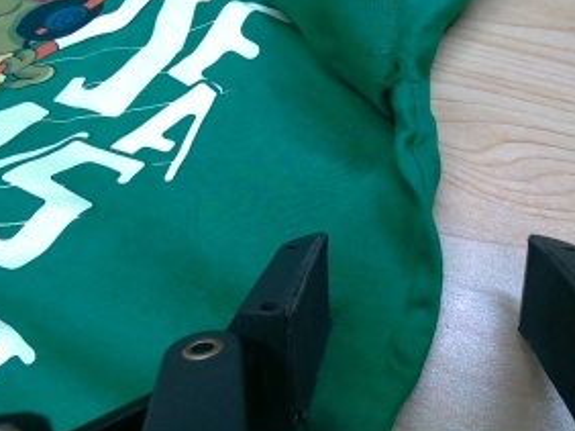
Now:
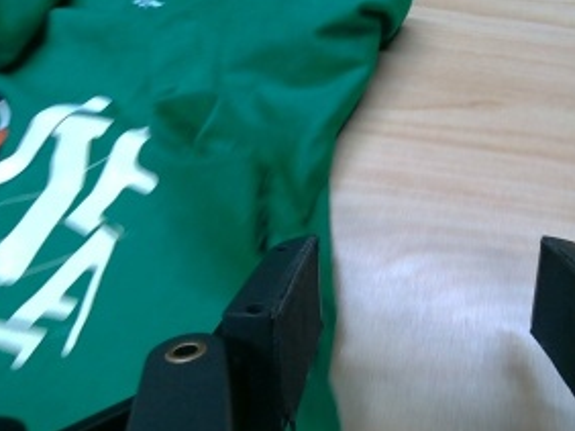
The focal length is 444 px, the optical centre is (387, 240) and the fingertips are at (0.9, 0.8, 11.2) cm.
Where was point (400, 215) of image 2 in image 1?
[499, 110]
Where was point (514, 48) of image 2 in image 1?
out of view
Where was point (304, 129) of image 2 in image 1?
[417, 16]
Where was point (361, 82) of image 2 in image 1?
out of view
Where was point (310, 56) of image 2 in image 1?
out of view
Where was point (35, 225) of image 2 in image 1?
[137, 73]
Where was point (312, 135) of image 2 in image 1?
[425, 22]
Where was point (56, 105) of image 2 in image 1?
out of view
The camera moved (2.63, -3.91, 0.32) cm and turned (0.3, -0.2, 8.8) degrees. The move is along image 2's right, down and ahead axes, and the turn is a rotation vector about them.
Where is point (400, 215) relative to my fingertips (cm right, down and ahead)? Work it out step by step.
In image 1: (499, 110)
Lens distortion: small
With the camera's turn undone = (499, 110) rotated by (-0.3, 0.2, -8.8) degrees = (479, 97)
Shift in y = 97 − 215 = -118 px
Pixels from centre = 97 − 240 = -143 px
Depth = (focal length × move down − pixels from centre × move ahead) / shift = (444 × (-3.91) − (-143) × 0.32) / (-118) = (-1736.04 − (-45.76)) / (-118) = -1690.28 / (-118) = 14.3 cm
Right of the camera = (x − centre x) × depth / focal length = (400 − 387) × 14.3 / 444 = 0.4 cm
Down from the camera = (y − centre y) × depth / focal length = (215 − 240) × 14.3 / 444 = -0.8 cm
Offset = (right, down, depth) − fingertips = (0.4, -0.8, 14.3) − (0.9, 0.8, 11.2) = (-0.5, -1.6, 3.1) cm
Would the fingertips close on that exact spot? no
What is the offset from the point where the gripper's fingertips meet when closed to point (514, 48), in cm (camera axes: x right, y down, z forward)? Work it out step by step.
In image 1: out of view, so can't triangulate
Depth ≈ 18.0 cm
Right of the camera = (x − centre x) × depth / focal length = (514 − 387) × 18.0 / 444 = 5.1 cm
Down from the camera = (y − centre y) × depth / focal length = (48 − 240) × 18.0 / 444 = -7.8 cm
Offset = (right, down, depth) − fingertips = (5.1, -7.8, 18.0) − (0.9, 0.8, 11.2) = (4.2, -8.6, 6.8) cm
Would the fingertips close on that exact spot? no
